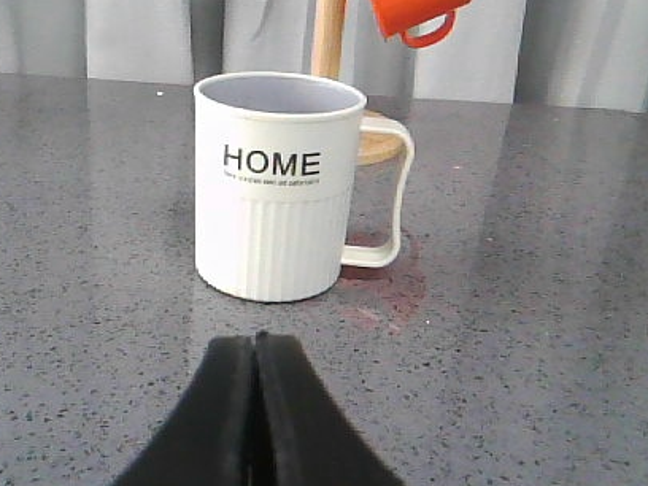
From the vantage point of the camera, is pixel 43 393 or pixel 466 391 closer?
pixel 43 393

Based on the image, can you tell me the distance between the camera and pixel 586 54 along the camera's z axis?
750 millimetres

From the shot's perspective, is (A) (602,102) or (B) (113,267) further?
(A) (602,102)

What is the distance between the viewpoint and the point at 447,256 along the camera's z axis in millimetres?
452

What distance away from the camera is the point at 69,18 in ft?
2.451

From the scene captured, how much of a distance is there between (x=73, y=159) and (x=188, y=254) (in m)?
0.170

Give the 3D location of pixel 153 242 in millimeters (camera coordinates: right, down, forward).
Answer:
(-96, 0, 433)

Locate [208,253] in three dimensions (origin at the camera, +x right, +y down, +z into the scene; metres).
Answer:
(-0.056, 0.005, 0.381)

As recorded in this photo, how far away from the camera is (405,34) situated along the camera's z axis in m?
0.595

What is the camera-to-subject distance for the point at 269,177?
0.348m

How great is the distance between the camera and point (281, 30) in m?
0.731

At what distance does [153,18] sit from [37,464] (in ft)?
1.753

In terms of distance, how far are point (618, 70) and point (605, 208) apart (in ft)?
0.899

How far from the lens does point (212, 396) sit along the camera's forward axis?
0.093 meters

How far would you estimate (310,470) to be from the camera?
0.257 ft

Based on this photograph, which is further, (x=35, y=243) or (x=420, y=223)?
(x=420, y=223)

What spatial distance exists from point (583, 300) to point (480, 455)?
147 millimetres

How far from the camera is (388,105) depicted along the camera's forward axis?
2.387ft

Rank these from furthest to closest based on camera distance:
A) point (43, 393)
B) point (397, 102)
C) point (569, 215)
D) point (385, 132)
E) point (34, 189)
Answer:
point (397, 102) > point (569, 215) > point (34, 189) > point (385, 132) > point (43, 393)

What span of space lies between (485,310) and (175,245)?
0.553ft

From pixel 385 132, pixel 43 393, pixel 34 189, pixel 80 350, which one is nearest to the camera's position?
pixel 43 393

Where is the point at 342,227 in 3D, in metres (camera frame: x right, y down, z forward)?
(0.009, -0.007, 0.387)

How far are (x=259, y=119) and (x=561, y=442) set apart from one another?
17.5 centimetres
